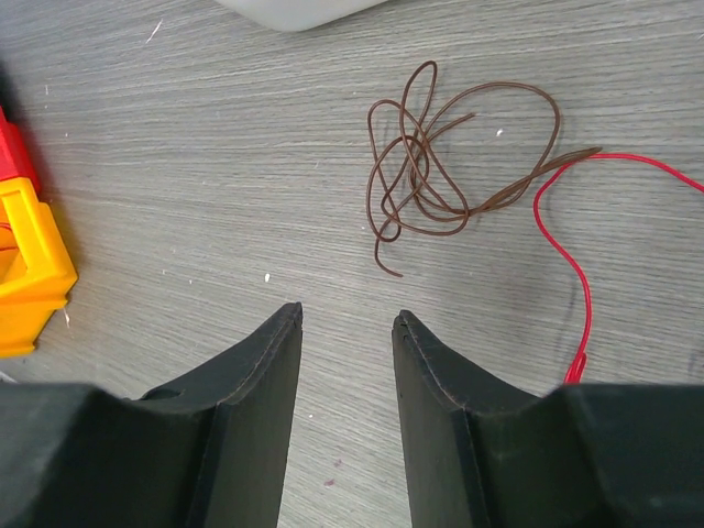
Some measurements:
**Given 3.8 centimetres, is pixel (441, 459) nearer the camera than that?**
nope

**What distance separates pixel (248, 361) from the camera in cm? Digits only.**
9.3

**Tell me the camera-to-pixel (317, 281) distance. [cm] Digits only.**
27.5

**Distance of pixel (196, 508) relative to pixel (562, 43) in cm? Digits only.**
23.1

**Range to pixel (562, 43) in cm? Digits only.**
20.1

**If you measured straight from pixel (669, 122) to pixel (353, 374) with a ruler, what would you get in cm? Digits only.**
20.2

